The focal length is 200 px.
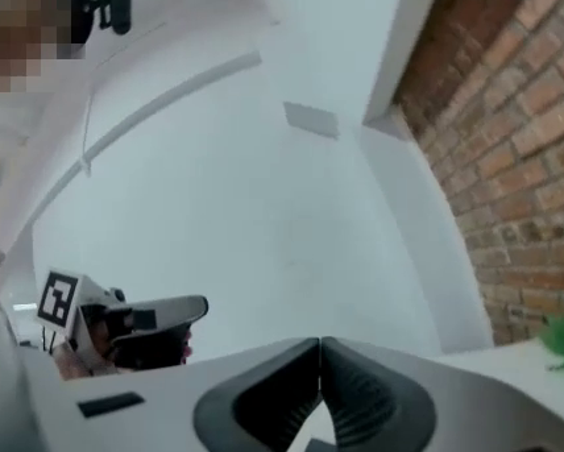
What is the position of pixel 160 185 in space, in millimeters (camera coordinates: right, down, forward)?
(-584, -195, 899)

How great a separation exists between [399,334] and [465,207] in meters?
0.518

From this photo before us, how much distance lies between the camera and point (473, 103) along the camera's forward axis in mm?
292

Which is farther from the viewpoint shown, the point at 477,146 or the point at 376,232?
the point at 376,232

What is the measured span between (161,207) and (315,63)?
0.893m

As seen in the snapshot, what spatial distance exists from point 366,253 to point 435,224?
267 millimetres

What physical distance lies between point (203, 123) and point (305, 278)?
0.873 m

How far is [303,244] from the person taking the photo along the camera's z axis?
2.426 ft

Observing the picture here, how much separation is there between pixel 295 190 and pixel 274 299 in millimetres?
430

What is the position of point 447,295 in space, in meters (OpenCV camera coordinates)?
(0.523, 0.224, 0.479)

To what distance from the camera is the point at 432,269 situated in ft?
1.659

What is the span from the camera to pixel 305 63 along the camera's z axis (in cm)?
70.1

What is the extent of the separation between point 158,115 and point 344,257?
1.229 meters

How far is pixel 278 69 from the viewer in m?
0.856

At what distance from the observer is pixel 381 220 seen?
2.134ft

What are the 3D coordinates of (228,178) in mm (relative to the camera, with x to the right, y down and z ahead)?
(-228, -201, 842)

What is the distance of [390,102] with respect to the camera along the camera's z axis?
595 mm

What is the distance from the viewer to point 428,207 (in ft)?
1.765

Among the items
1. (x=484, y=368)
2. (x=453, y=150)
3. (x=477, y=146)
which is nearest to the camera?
(x=484, y=368)

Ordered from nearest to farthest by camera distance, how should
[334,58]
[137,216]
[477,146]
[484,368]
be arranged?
[484,368]
[477,146]
[334,58]
[137,216]

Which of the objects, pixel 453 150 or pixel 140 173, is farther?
pixel 140 173

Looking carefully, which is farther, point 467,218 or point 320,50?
point 320,50

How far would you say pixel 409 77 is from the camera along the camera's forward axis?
45.8 cm
